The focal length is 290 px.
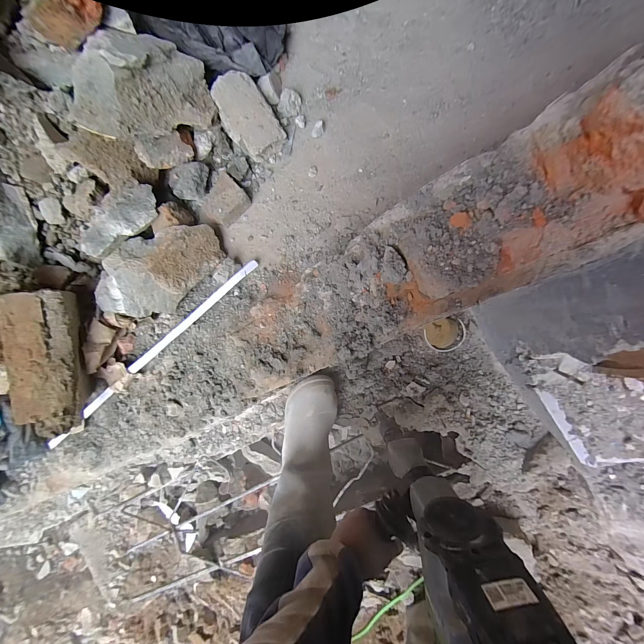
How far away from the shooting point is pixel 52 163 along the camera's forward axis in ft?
1.47

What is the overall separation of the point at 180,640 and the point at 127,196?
160.7cm

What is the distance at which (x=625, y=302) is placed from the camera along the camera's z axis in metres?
0.30

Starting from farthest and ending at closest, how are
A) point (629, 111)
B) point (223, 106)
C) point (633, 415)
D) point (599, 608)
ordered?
point (599, 608) > point (633, 415) > point (223, 106) > point (629, 111)

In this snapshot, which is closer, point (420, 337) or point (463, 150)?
point (463, 150)

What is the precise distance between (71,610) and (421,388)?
1716 millimetres

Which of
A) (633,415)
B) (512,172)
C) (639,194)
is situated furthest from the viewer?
(633,415)

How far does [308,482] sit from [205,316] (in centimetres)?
38.0

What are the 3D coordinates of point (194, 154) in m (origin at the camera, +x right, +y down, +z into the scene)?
(-0.220, -0.290, 0.506)

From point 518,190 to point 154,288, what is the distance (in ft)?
1.62

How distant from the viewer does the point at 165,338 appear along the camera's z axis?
502 millimetres

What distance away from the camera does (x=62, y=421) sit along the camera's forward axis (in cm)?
43.5

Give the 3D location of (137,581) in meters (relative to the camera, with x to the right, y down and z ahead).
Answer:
(-0.732, 1.029, 1.161)

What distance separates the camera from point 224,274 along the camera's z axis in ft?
1.63

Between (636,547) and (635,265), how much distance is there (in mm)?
736

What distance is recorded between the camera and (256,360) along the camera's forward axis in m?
0.45

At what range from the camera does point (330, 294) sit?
401 millimetres

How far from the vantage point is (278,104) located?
0.51 metres

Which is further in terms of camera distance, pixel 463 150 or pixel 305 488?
pixel 305 488

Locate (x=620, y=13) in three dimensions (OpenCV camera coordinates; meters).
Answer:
(0.477, -0.494, 0.468)

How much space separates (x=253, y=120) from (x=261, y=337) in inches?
14.04

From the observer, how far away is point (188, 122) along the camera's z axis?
1.493ft

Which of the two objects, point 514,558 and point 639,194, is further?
point 514,558
